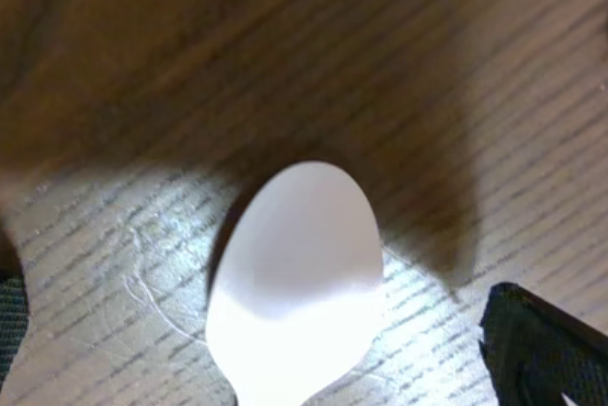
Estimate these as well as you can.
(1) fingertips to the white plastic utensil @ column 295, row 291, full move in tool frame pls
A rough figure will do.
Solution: 9 mm right; 4 mm up; 3 mm forward
